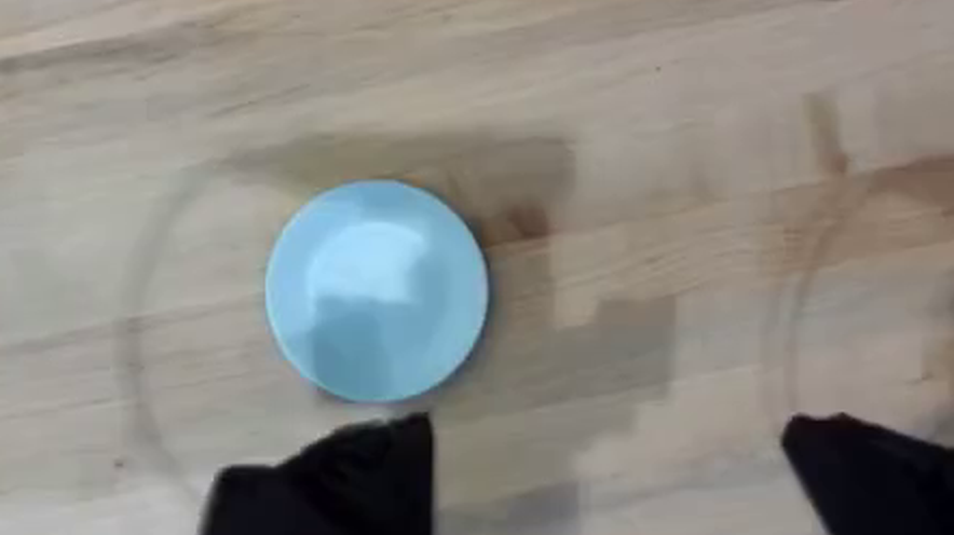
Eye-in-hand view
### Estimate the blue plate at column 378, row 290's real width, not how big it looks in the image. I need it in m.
0.118 meters

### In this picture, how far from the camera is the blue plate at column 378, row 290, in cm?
41.3 centimeters

